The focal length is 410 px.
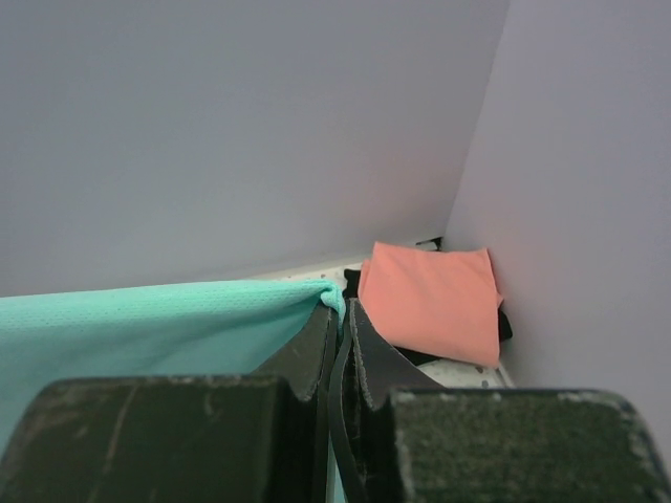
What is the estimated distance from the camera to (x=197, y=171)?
639 millimetres

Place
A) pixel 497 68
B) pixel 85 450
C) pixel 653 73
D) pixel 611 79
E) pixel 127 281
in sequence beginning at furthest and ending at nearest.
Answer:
1. pixel 127 281
2. pixel 497 68
3. pixel 611 79
4. pixel 653 73
5. pixel 85 450

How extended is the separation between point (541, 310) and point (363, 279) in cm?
30.3

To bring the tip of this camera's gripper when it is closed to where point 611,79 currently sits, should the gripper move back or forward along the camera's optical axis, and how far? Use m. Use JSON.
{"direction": "forward", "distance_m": 0.296}

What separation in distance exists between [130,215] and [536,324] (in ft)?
2.21

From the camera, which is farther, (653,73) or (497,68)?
(497,68)

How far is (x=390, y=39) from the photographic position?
0.57m

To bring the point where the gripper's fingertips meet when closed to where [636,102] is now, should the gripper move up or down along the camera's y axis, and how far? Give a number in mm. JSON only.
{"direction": "up", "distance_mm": 180}

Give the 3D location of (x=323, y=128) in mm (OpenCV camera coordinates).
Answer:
(-32, -202, 642)

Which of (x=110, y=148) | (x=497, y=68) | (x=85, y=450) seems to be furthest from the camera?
(x=497, y=68)

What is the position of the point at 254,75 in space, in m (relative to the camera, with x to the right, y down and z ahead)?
(-0.121, -0.246, 0.555)

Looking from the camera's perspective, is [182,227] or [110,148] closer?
[110,148]

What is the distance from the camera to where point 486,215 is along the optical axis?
0.74m

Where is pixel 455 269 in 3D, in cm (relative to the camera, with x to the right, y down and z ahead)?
(20.7, 2.2, 76.6)

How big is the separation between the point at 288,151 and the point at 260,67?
0.14 m

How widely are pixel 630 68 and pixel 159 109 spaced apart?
56.2cm

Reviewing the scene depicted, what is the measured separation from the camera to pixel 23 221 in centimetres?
62.2

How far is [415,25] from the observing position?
1.844 feet

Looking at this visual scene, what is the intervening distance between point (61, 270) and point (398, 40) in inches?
26.34

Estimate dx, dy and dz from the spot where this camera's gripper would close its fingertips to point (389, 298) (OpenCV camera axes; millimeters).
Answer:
(81, 53, 575)

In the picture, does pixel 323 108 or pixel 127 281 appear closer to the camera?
pixel 323 108

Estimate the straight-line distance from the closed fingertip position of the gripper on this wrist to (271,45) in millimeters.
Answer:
490

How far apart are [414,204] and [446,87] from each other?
0.792 feet

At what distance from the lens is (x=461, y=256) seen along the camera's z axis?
782 millimetres

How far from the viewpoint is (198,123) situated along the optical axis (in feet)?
1.91

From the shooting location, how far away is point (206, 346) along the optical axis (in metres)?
0.16

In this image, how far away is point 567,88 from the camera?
50.7 cm
